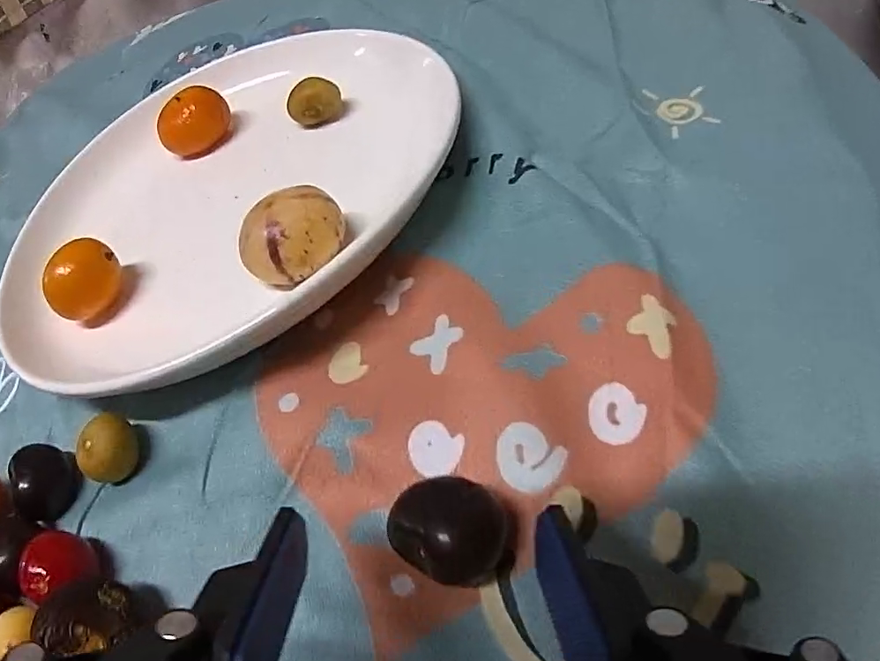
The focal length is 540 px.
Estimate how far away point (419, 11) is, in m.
0.32
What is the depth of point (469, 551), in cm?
12.9
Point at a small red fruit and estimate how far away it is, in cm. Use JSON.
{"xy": [55, 560], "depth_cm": 14.5}
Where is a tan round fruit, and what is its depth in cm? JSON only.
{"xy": [295, 229], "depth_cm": 18.3}
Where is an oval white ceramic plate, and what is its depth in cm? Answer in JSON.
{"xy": [167, 214], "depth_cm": 25.8}
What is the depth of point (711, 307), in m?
0.15
